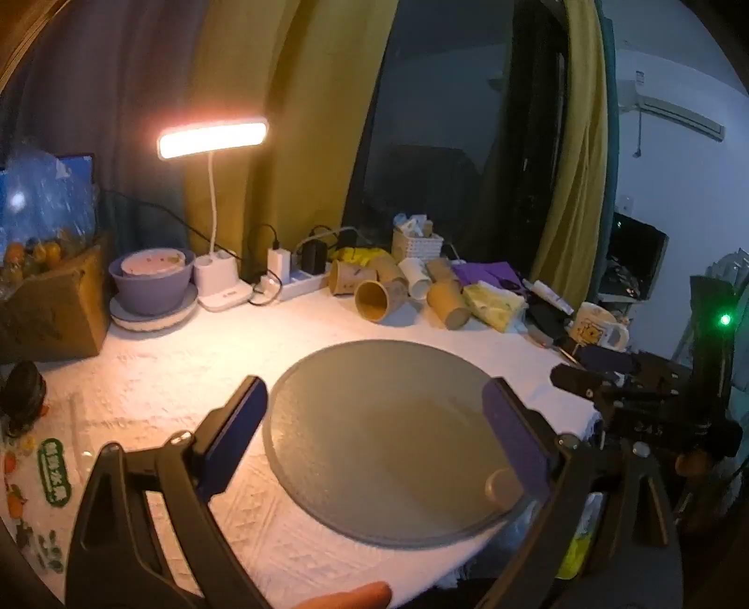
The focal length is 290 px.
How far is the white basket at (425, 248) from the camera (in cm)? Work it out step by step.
Real size: about 12.1 cm
Opposite edges: (392, 245), (441, 250)
Size in the image = sqrt((441 - 392)^2 + (250 - 245)^2) = 49 px
Depth = focal length * real size / size in the image = 290 * 12.1 / 49 = 71.6 cm
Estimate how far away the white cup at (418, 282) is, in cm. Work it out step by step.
Real size: about 9.7 cm
Opposite edges: (409, 258), (424, 298)
Size in the image = sqrt((424 - 409)^2 + (298 - 258)^2) = 43 px
Depth = focal length * real size / size in the image = 290 * 9.7 / 43 = 65.4 cm
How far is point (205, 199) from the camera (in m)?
0.422
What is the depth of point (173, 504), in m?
0.044
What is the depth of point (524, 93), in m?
0.894
